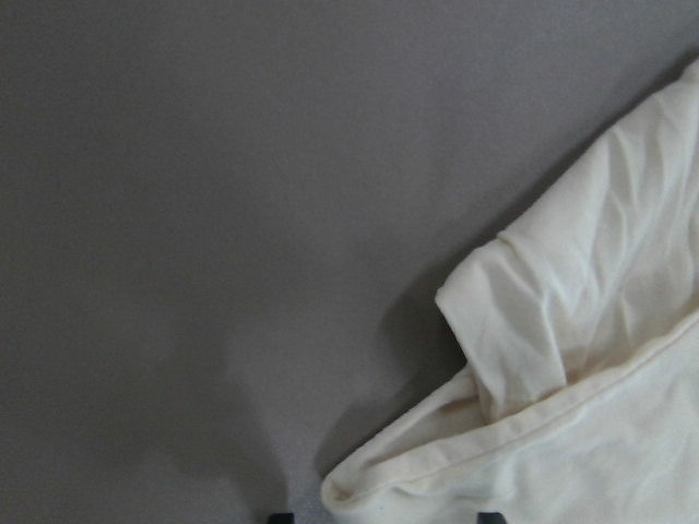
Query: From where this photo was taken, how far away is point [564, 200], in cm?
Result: ~14.6 centimetres
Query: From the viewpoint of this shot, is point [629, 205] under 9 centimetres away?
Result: no
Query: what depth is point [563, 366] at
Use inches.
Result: ~5.9 inches
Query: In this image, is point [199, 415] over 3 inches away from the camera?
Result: yes
